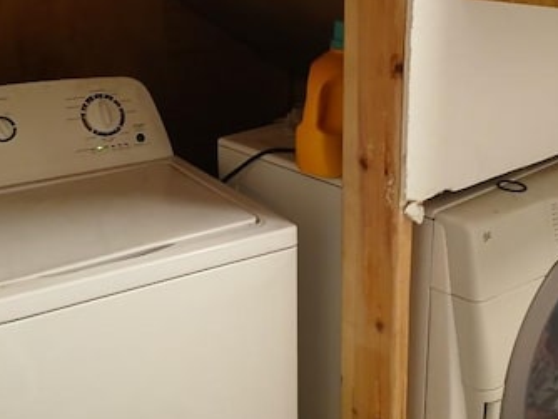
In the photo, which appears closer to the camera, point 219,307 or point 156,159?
point 219,307

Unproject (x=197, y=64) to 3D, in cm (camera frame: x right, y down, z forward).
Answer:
(-23, -42, 222)

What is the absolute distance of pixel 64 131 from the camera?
62.9 inches

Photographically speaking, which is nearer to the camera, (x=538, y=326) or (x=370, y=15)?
(x=370, y=15)

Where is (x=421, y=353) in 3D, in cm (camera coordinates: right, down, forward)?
(27, 27, 148)

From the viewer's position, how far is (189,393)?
4.29 ft

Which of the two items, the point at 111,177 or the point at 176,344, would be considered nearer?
the point at 176,344

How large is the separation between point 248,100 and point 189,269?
1211 millimetres

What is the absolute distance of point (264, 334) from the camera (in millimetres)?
1371

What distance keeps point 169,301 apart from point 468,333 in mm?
553

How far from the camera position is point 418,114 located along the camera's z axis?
1.23m

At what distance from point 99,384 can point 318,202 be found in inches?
21.5

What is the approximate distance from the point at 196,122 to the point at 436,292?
1.08 m

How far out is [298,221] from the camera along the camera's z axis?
1.58 meters

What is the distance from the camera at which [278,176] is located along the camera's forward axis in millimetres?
1583

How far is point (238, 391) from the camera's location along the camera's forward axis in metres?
1.38

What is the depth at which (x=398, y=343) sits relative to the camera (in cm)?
140

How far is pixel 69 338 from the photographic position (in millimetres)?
1155

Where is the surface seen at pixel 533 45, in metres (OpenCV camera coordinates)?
(0.46, -0.29, 1.38)

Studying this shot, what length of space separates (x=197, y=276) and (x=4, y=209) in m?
0.42

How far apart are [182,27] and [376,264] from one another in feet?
3.57
